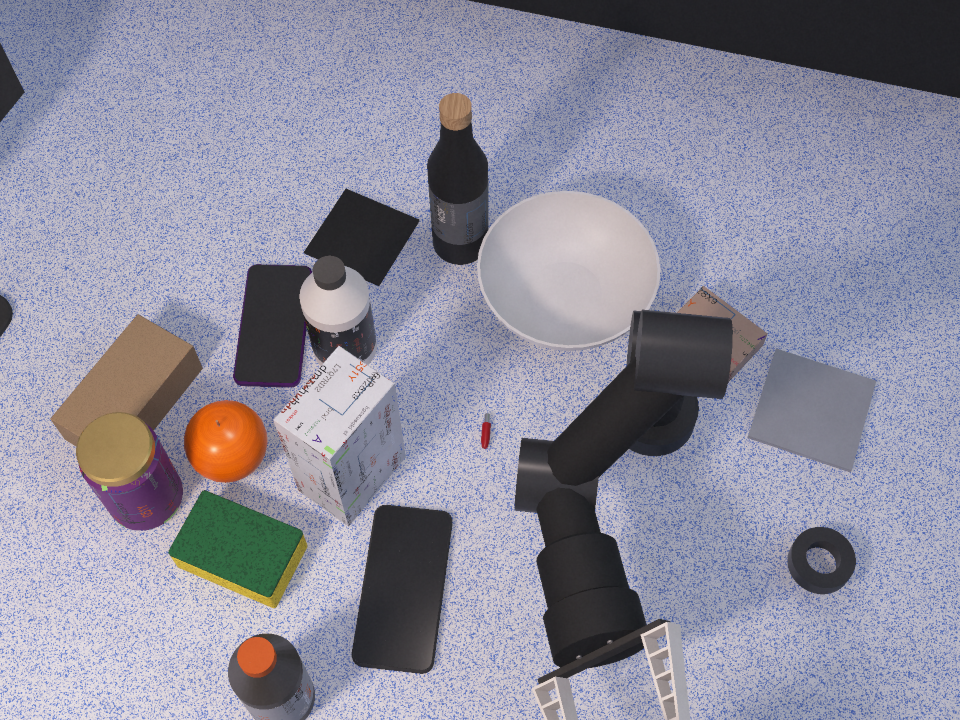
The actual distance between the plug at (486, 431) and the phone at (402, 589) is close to 0.18 metres.
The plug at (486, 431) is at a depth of 1.31 metres.
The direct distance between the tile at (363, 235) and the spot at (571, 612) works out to 0.52 metres.
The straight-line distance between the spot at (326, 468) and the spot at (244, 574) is 0.14 metres.
